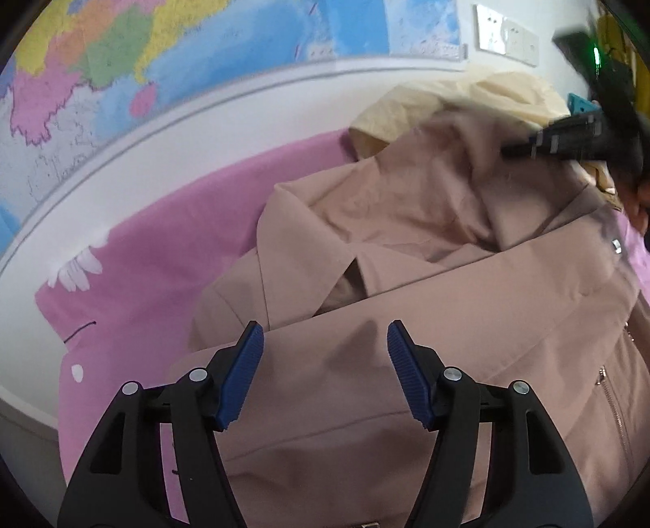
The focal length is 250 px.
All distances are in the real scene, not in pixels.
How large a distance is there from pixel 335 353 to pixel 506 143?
22.0 cm

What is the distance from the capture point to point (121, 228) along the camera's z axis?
21.7 cm

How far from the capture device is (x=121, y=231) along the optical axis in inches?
8.59

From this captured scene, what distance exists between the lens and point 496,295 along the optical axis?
0.144 meters

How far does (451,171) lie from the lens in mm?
199

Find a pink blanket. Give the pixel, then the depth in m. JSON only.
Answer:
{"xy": [162, 264], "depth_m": 0.253}

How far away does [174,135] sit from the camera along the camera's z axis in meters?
0.191

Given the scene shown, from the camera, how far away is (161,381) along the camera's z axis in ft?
0.571

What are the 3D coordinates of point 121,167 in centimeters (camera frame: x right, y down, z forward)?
(-21.3, -10.4, 18.0)

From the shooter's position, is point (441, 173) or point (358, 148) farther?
point (358, 148)

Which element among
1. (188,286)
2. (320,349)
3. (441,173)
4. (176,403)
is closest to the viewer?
(176,403)

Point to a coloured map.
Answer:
(202, 41)

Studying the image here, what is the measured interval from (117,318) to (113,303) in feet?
0.072

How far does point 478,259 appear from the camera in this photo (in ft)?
0.567

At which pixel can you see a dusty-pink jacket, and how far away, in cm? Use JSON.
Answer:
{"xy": [447, 325], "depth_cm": 13.8}

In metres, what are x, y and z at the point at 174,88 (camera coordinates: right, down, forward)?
(-0.141, -0.167, 0.157)

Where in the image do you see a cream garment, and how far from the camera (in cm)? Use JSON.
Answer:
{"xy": [466, 97], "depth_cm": 19.7}

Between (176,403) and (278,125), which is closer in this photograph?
(176,403)

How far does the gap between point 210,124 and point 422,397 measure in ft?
0.892

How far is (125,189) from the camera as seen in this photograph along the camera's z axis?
197 mm

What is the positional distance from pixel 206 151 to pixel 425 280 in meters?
0.238
